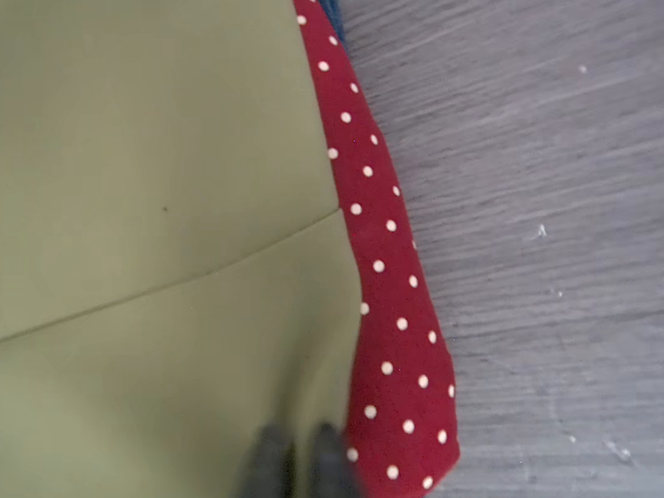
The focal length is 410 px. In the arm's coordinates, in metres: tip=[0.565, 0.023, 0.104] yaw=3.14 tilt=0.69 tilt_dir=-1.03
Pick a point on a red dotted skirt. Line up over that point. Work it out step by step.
Red dotted skirt: pixel (393, 309)
Going straight down, the gripper lands at: (368, 371)
Gap right in the image ≈ 0.019 m
Gap up in the image ≈ 0.028 m
Image right, in the arm's axes = (cos(yaw), sin(yaw)) = (cos(3.14), sin(3.14)) = (-1.000, 0.002)
Image up, in the arm's axes = (-sin(yaw), cos(yaw)) = (-0.002, -1.000)
Move = gap right * image right + gap up * image up = 0.019 * (-1.000, 0.002) + 0.028 * (-0.002, -1.000) = (-0.019, -0.028) m
New position = tip + move = (0.565, 0.023) + (-0.019, -0.028) = (0.546, -0.005) m
Distance to move = sqrt((-0.019)^2 + (-0.028)^2) = 0.034 m
Lined up to begin with (within 0.02 m)? 0.034 >= 0.02, so no
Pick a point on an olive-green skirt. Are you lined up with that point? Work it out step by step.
Olive-green skirt: pixel (46, 150)
Going straight down, the gripper lands at: (368, 371)
Gap right in the image ≈ -0.070 m
Gap up in the image ≈ 0.071 m
Image right, in the arm's axes = (cos(yaw), sin(yaw)) = (cos(3.14), sin(3.14)) = (-1.000, 0.002)
Image up, in the arm's axes = (-sin(yaw), cos(yaw)) = (-0.002, -1.000)
Move = gap right * image right + gap up * image up = -0.070 * (-1.000, 0.002) + 0.071 * (-0.002, -1.000) = (0.070, -0.071) m
New position = tip + move = (0.565, 0.023) + (0.070, -0.071) = (0.635, -0.048) m
Distance to move = sqrt(0.070^2 + (-0.071)^2) = 0.100 m
Lined up (within 0.02 m)? 0.100 >= 0.02, so no
